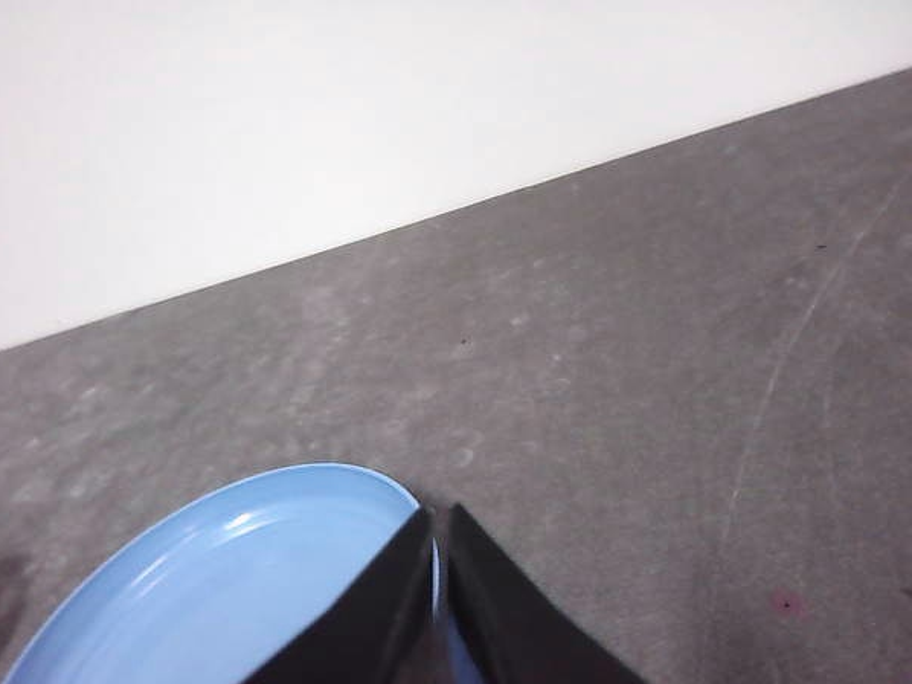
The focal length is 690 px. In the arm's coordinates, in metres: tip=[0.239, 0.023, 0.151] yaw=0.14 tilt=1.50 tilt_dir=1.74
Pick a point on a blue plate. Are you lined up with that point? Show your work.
Blue plate: pixel (228, 613)
Spot straight below the gripper: below the image
Error right in the image ≈ -0.152 m
Error up in the image ≈ 0.141 m
Image right, in the arm's axes = (cos(yaw), sin(yaw)) = (cos(0.14), sin(0.14)) = (0.990, 0.140)
Image up, in the arm's axes = (-sin(yaw), cos(yaw)) = (-0.140, 0.990)
Move = error right · image right + error up · image up = -0.152 · (0.990, 0.140) + 0.141 · (-0.140, 0.990) = (-0.170, 0.118) m
New position = tip + move = (0.239, 0.023) + (-0.170, 0.118) = (0.069, 0.141) m
Length of the move = √((-0.170)² + 0.118²) = 0.207 m
Lined up (within 0.02 m)? 0.207 ≥ 0.02, so no
